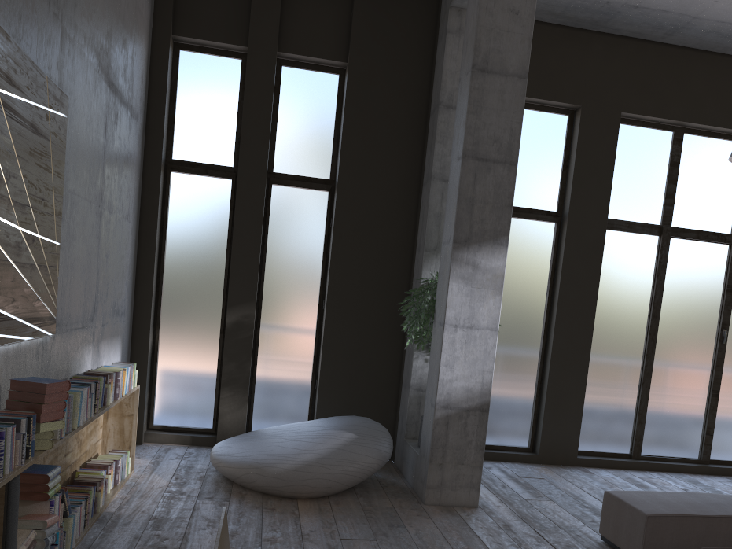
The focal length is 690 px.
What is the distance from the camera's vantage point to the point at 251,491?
5849mm

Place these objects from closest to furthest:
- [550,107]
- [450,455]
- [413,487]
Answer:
[450,455] < [413,487] < [550,107]

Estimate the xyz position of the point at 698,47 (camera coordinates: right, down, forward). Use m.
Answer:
(3.94, -2.66, 8.53)

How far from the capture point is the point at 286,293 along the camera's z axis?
7813mm

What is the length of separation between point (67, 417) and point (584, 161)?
21.3 ft

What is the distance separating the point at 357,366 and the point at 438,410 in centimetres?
178

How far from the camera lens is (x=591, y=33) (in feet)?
27.5

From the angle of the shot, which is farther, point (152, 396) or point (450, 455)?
point (152, 396)

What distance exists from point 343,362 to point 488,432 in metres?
2.14

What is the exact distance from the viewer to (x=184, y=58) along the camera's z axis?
25.4 ft

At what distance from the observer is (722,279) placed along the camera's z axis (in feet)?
28.8

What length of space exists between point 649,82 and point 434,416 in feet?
16.7

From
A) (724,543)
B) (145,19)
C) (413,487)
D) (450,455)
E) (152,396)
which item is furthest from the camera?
(152,396)

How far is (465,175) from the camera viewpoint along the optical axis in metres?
6.06

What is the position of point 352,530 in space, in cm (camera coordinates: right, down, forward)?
(-10, 194, 504)

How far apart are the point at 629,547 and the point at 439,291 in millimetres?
2686

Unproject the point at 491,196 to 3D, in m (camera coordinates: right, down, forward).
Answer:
(1.09, -0.67, 6.09)

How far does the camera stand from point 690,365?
342 inches

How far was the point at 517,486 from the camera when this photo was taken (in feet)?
22.7

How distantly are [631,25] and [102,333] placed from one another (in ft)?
21.6

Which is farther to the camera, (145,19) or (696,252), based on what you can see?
(696,252)

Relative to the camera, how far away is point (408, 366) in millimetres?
7279

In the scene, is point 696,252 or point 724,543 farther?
point 696,252
